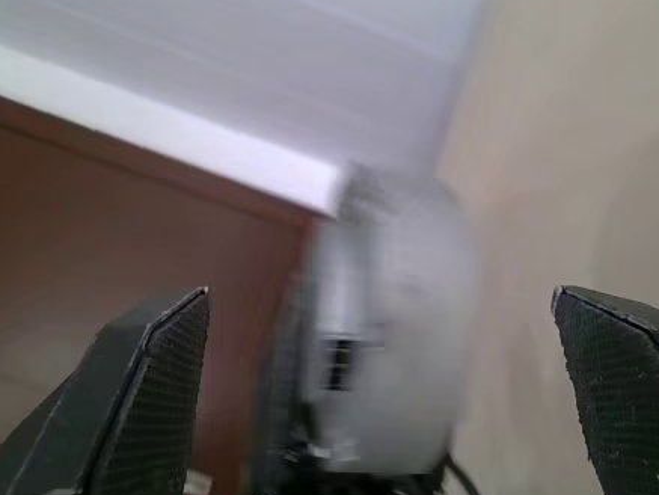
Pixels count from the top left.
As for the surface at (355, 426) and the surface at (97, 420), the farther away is the surface at (355, 426).
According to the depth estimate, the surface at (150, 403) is 2.8 inches from the camera.
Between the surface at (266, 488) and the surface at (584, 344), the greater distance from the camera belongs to the surface at (266, 488).
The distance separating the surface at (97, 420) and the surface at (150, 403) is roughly 0.4 inches.
